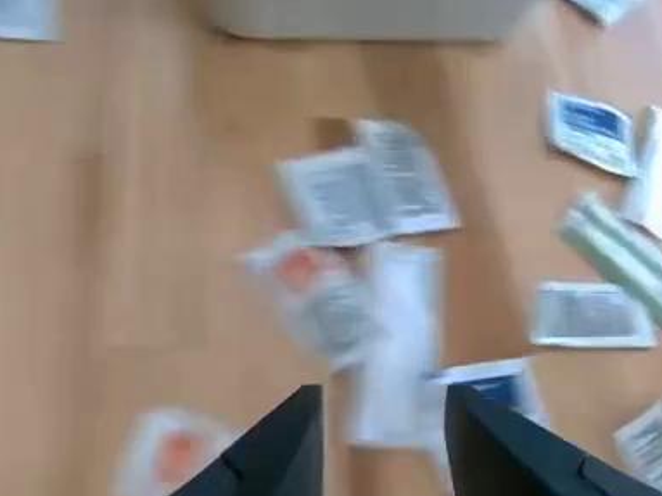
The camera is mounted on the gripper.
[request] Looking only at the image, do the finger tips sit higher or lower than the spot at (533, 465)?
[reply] The finger tips are higher in the image.
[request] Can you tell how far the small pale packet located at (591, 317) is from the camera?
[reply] Close to 259 millimetres.
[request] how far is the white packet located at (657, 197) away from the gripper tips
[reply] roughly 255 millimetres
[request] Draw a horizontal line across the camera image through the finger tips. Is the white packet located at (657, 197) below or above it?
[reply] In the camera image, the white packet located at (657, 197) is above the finger tips.
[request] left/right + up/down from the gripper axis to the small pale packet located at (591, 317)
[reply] The gripper should go 107 millimetres to the right and 39 millimetres down.
